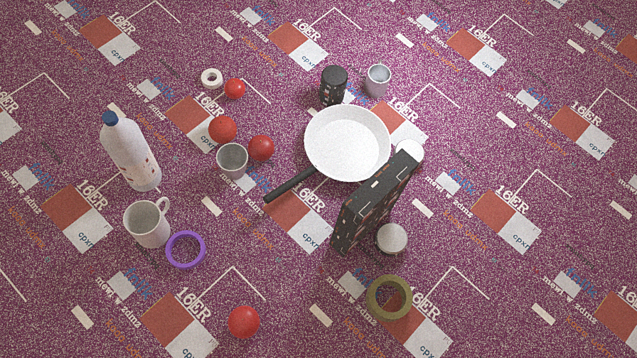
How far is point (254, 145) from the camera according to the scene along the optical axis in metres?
1.331

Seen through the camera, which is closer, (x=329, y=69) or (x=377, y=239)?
(x=377, y=239)

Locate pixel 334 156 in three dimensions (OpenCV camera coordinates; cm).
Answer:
(4.5, -6.2, 140.1)

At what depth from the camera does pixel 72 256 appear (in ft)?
4.076

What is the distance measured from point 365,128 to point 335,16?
0.413 meters

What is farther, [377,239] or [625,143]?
[625,143]

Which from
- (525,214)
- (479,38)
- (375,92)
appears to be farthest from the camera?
(479,38)

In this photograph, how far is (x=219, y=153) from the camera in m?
1.298

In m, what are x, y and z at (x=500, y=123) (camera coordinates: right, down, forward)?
(0.540, -0.163, 1.489)

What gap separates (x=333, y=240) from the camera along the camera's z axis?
125.5cm

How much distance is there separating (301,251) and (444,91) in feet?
2.164

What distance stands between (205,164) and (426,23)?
83.9 centimetres

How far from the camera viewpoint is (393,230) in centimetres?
129.4

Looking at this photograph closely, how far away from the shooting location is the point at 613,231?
4.515 ft

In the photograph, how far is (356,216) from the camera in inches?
40.19

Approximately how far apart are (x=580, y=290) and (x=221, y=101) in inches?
43.13

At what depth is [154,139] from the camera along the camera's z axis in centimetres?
138.6

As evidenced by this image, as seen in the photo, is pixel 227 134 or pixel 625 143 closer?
pixel 227 134

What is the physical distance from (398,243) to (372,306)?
179 millimetres

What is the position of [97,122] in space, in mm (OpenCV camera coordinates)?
(-611, -156, 1394)

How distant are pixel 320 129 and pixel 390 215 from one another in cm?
31.5

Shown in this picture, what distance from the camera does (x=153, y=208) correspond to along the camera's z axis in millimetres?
1235

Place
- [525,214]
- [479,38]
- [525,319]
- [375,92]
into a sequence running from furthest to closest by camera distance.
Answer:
[479,38], [375,92], [525,214], [525,319]
